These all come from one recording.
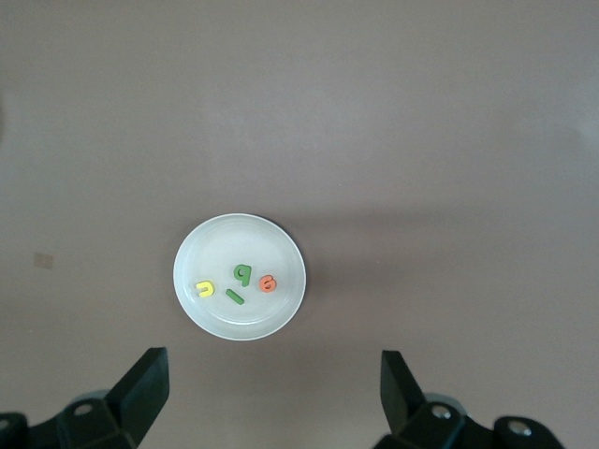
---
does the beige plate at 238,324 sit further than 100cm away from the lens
No
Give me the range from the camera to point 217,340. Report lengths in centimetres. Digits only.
58.5
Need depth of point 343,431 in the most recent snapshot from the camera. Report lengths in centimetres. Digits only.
60.5
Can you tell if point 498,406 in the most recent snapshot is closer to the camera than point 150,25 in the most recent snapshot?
No
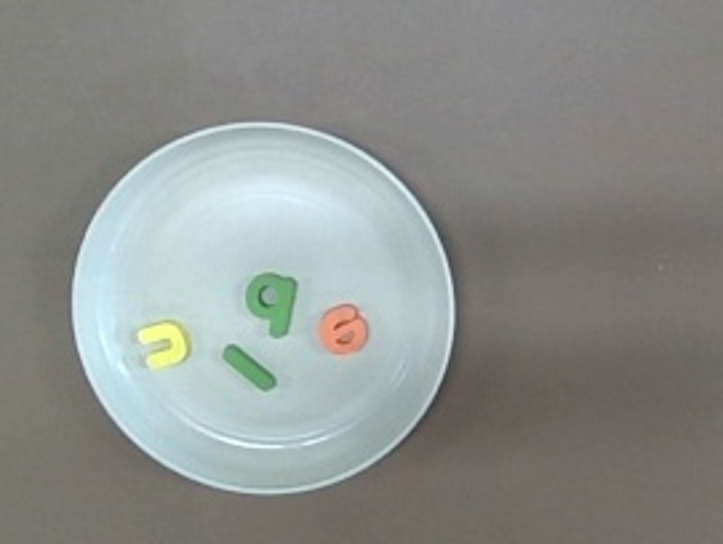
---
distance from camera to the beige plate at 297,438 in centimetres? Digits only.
57.3
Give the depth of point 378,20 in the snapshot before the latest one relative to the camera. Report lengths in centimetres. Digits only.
50.1
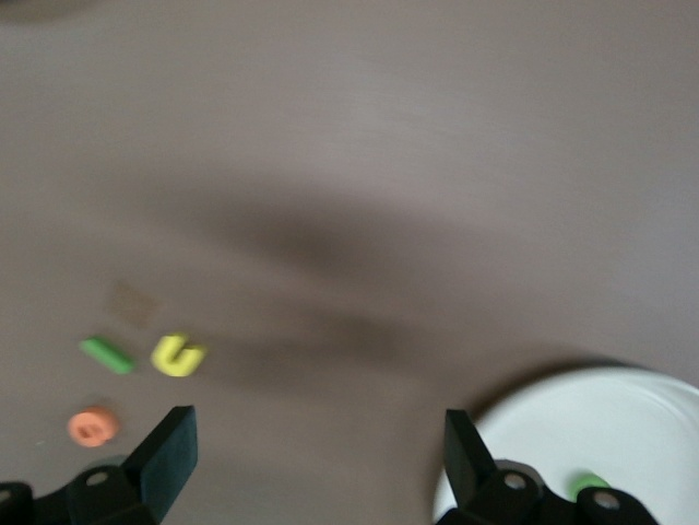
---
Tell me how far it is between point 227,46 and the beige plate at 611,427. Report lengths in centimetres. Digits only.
32.9
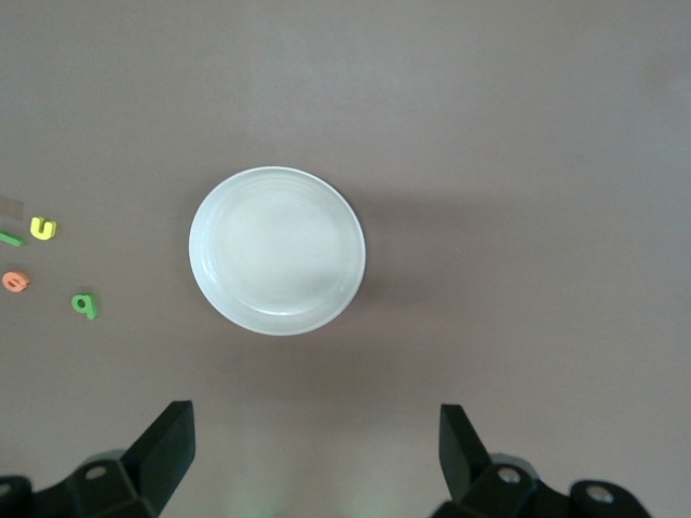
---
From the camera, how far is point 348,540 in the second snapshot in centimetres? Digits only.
59.1
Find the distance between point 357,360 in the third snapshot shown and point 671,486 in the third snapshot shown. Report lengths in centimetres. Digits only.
22.5
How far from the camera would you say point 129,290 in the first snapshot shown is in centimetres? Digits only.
57.5
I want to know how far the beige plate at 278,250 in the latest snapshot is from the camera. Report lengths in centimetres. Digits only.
49.3
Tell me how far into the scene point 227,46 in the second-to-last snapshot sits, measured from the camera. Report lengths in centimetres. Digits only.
23.3
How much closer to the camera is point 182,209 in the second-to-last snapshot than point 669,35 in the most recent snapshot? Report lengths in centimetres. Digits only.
17.6
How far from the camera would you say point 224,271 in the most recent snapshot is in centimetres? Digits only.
49.6
